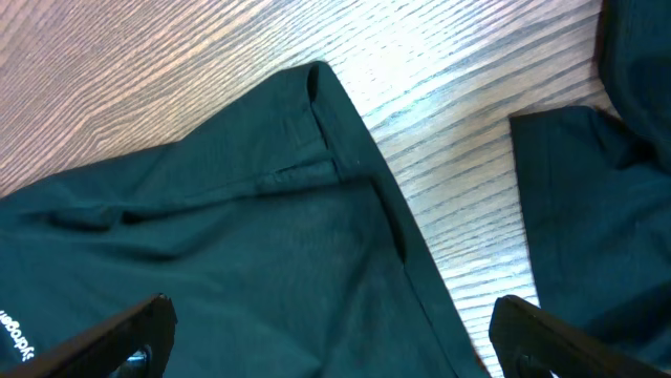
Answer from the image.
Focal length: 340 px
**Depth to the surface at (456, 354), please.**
245 millimetres

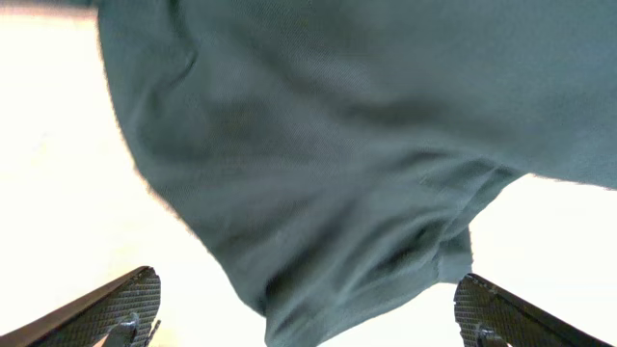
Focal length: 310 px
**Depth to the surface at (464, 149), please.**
177 millimetres

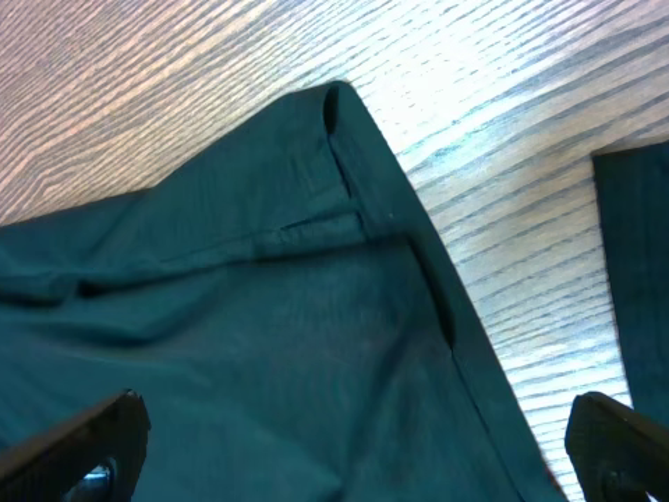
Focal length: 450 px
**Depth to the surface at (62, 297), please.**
312 millimetres

